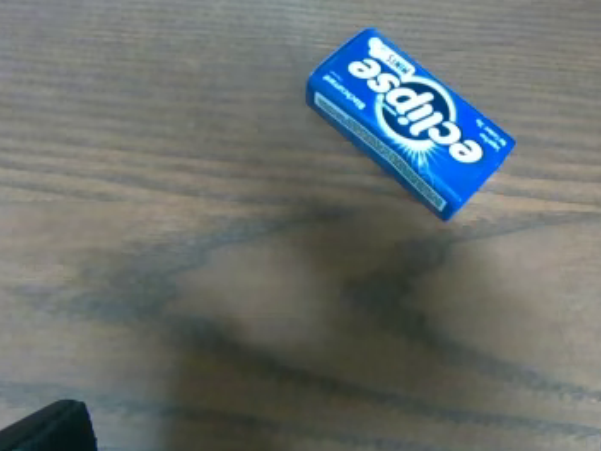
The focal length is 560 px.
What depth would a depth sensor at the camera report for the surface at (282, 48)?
Around 24.7 centimetres.
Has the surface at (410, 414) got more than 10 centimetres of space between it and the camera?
Yes.
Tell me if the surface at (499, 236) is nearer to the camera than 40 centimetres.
Yes.
